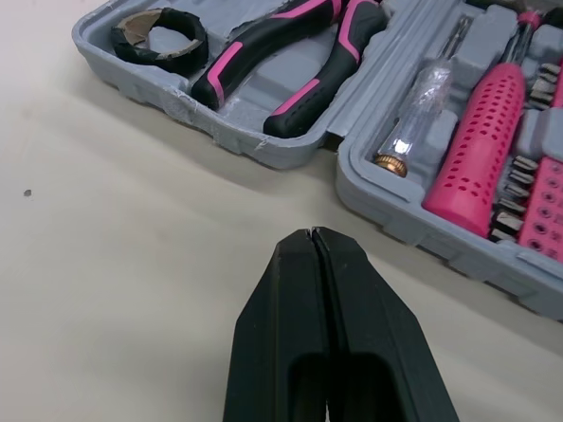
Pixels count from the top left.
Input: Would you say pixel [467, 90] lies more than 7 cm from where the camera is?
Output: Yes.
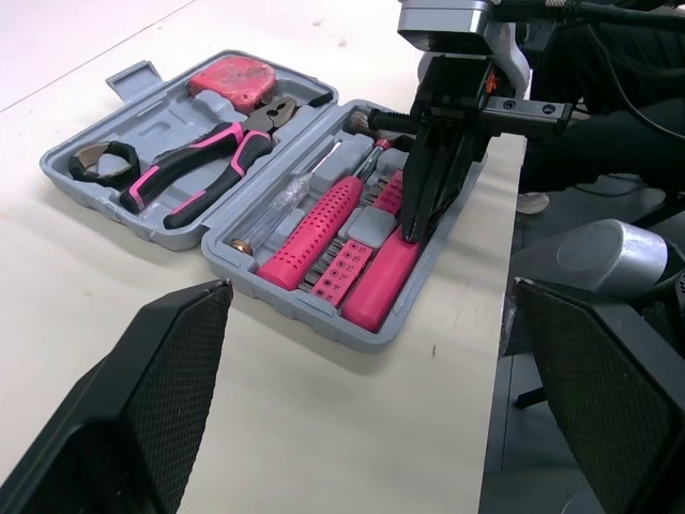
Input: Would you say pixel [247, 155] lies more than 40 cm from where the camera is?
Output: No.
